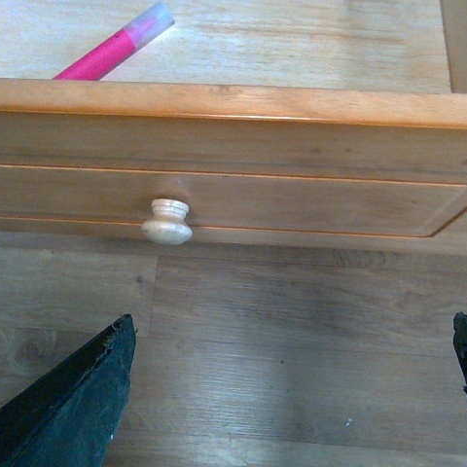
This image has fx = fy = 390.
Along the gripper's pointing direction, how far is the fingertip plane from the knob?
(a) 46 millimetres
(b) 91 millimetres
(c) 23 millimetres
(b) 91 millimetres
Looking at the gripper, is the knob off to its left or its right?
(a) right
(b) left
(b) left
